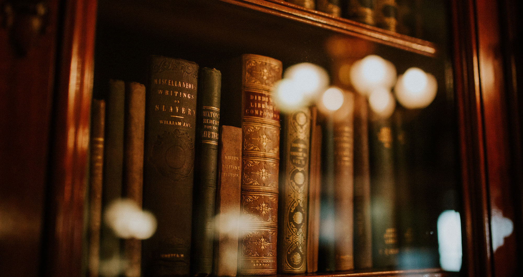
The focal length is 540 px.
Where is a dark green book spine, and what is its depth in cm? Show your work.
Pixel: (170, 164)
Edges: (166, 275), (171, 59)
Apparent size = sqrt((171 - 166)^2 + (275 - 59)^2) = 216 px
Real size: about 21.3 cm
Depth = focal length * real size / apparent size = 540 * 21.3 / 216 = 53.2 cm
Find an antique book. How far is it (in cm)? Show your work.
Pixel: (256, 157)
Edges: (251, 55), (261, 273)
Apparent size = sqrt((261 - 251)^2 + (273 - 55)^2) = 218 px
Real size: about 23.6 cm
Depth = focal length * real size / apparent size = 540 * 23.6 / 218 = 58.5 cm
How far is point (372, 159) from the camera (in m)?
0.684
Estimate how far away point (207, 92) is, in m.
0.562
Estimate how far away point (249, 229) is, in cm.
56.6
